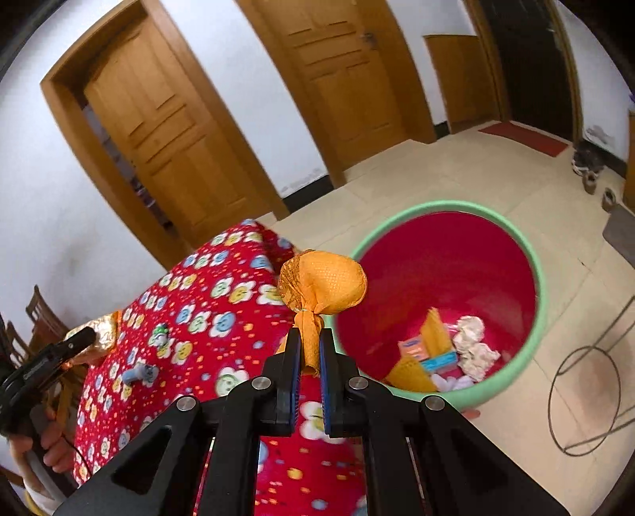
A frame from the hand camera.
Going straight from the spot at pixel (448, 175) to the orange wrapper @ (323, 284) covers 5 feet.
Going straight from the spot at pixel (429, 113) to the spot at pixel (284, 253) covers 6 feet.
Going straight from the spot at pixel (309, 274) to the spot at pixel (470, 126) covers 8 feet.
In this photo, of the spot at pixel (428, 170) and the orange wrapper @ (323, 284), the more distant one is the spot at pixel (428, 170).
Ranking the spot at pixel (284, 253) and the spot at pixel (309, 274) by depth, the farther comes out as the spot at pixel (284, 253).
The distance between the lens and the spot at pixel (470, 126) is 5 feet.
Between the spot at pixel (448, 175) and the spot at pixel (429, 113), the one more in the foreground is the spot at pixel (448, 175).
